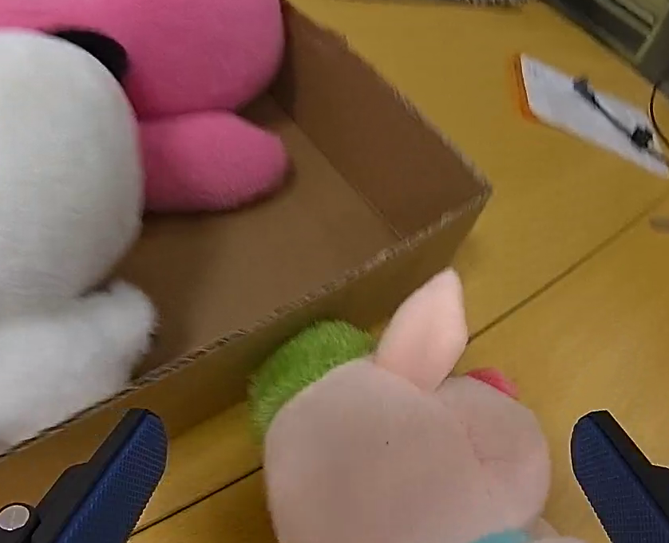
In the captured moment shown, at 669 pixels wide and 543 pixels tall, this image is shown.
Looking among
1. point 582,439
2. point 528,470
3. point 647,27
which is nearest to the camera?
point 582,439

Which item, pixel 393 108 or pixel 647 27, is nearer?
pixel 393 108

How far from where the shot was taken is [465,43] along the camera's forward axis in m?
0.476

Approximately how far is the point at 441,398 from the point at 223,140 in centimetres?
17.6

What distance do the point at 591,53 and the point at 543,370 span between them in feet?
1.724

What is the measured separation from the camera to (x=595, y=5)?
1.973 ft

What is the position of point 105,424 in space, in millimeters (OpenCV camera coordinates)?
(-73, 48, 139)

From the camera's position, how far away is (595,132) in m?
0.418

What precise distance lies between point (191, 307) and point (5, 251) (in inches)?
4.70

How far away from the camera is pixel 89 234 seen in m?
0.146

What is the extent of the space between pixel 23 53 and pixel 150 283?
5.27 inches

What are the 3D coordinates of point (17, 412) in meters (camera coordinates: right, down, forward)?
(-0.108, 0.047, 0.136)

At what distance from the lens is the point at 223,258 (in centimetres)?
25.2

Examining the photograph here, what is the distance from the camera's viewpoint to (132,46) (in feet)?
0.717

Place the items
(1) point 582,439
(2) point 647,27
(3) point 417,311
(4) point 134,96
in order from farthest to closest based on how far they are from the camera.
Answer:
(2) point 647,27 > (4) point 134,96 > (3) point 417,311 > (1) point 582,439

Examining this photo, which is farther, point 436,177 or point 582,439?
point 436,177

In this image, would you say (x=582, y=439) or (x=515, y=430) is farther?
(x=515, y=430)

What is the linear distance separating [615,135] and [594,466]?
17.41 inches

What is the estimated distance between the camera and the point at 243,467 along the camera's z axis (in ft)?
0.656

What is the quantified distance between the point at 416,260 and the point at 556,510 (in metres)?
0.148

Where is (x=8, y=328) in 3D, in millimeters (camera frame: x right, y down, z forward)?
(-105, 18, 131)

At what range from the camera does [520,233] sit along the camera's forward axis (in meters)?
0.317

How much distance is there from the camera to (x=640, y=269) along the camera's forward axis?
0.323 meters
